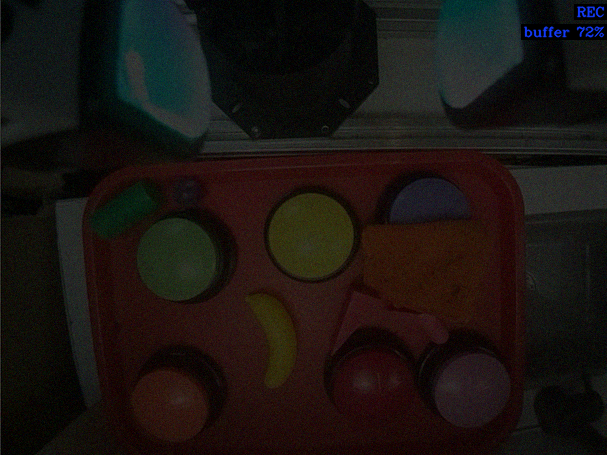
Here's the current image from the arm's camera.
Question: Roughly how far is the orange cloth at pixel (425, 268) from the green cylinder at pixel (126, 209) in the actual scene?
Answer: Around 25.9 centimetres.

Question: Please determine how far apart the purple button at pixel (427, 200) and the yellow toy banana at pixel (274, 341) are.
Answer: Around 17.9 centimetres.

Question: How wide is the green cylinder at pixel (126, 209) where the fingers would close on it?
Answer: Around 3.0 centimetres.

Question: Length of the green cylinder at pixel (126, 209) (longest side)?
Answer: Around 7.3 centimetres.

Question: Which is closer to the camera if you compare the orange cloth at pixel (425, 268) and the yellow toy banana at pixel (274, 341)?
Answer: The orange cloth.

